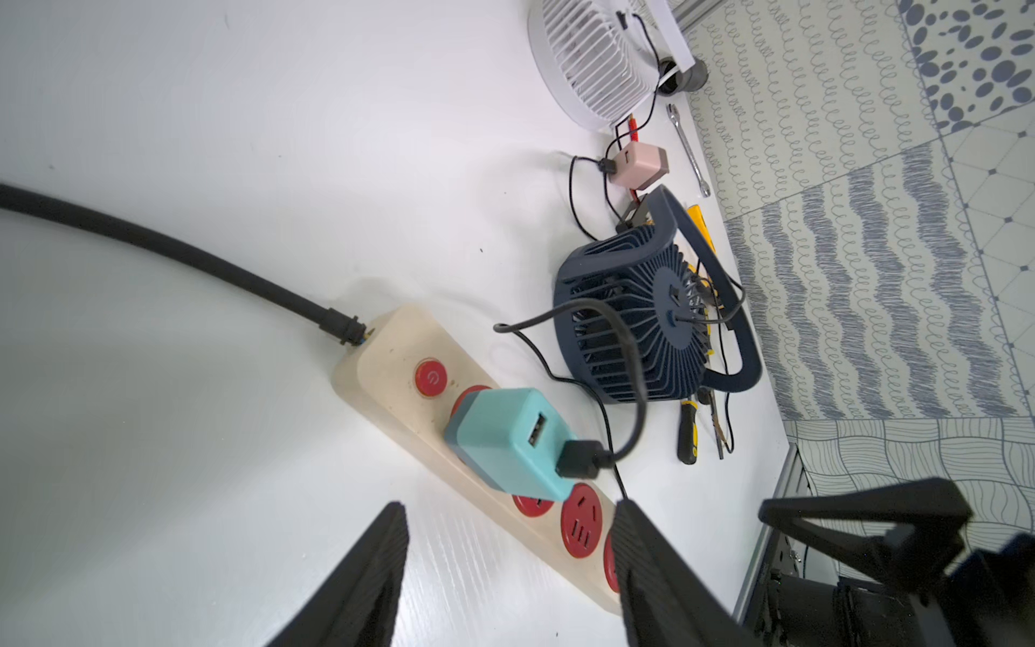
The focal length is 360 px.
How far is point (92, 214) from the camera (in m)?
0.123
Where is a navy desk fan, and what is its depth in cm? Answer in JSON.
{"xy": [641, 259], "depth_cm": 21.7}
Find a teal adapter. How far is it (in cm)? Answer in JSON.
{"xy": [508, 434], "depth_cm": 13.3}
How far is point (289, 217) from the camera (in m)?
0.169
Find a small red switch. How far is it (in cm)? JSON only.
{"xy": [429, 376], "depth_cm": 16.6}
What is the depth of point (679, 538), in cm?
33.3
